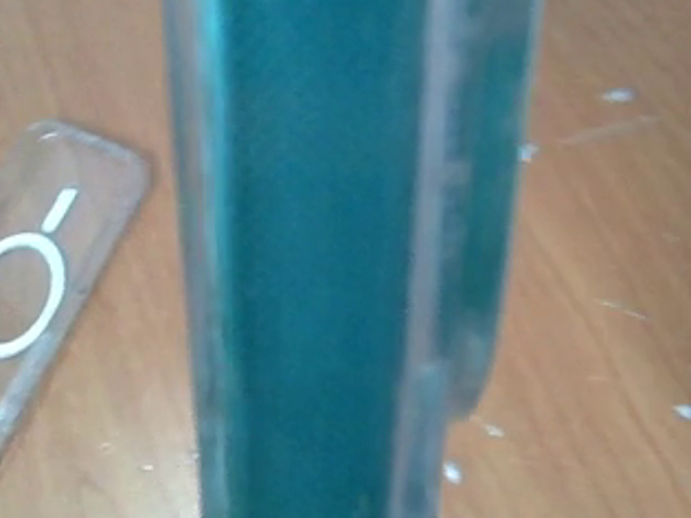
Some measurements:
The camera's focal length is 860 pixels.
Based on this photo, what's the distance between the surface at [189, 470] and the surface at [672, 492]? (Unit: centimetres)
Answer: Roughly 15.7 centimetres.
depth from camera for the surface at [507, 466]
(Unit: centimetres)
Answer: Somewhere near 26.4 centimetres.
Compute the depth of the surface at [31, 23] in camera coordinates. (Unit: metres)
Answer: Depth: 0.422 metres.
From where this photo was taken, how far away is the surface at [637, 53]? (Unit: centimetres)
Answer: I'd estimate 29.4 centimetres.
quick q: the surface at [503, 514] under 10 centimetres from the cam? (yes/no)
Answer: No
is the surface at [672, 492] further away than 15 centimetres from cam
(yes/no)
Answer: Yes
